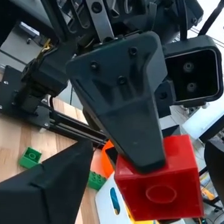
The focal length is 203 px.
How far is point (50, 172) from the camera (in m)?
0.07
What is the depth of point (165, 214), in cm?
8.9
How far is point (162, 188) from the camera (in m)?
0.08
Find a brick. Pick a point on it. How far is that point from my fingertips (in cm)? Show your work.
Where the fingertips would meet: pixel (149, 147), depth: about 10.9 cm
Brick: pixel (164, 177), depth: about 7.9 cm
Ahead = object depth - fingertip depth = 7.9 - 10.9 = -3.0 cm
Right of the fingertips: about 0.3 cm
Down from the fingertips: about 0.7 cm
Total distance = sqrt(ahead^2 + right^2 + down^2) = sqrt((-3.0)^2 + 0.3^2 + 0.7^2) = 3.1 cm
